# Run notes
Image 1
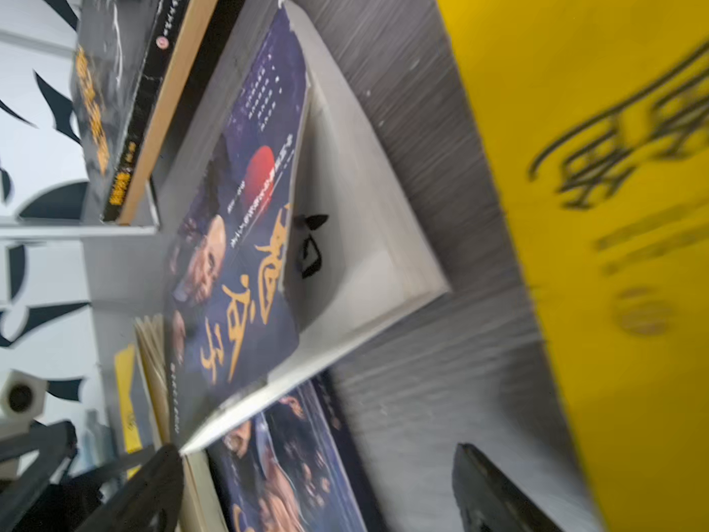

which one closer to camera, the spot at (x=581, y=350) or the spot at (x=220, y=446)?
The spot at (x=581, y=350).

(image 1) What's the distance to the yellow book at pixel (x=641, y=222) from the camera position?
Approximately 75 millimetres.

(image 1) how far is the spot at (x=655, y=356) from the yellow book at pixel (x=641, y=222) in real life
Approximately 25 millimetres.

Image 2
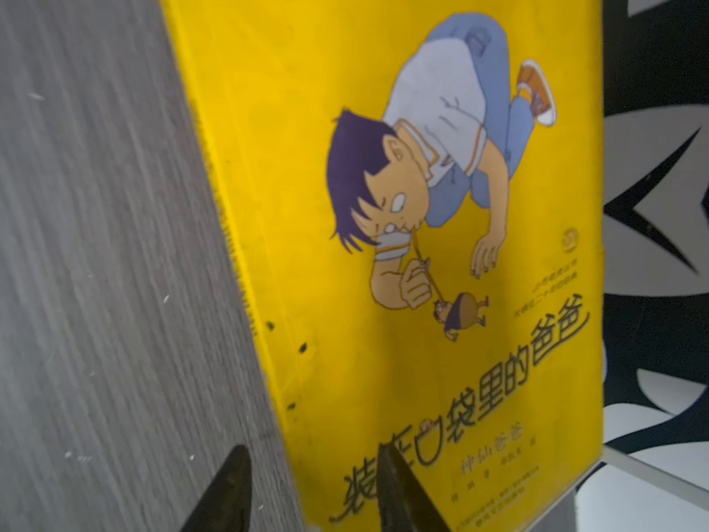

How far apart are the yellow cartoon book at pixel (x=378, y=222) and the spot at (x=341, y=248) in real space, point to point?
Approximately 14 millimetres.

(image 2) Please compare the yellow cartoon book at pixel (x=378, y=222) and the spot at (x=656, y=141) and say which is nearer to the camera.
The yellow cartoon book at pixel (x=378, y=222).

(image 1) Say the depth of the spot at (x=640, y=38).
Approximately 75 millimetres.

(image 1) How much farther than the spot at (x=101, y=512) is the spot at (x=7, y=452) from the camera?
Approximately 87 millimetres.

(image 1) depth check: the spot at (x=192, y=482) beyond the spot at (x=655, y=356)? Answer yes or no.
Yes.

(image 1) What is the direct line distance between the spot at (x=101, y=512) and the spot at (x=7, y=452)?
Approximately 155 millimetres.

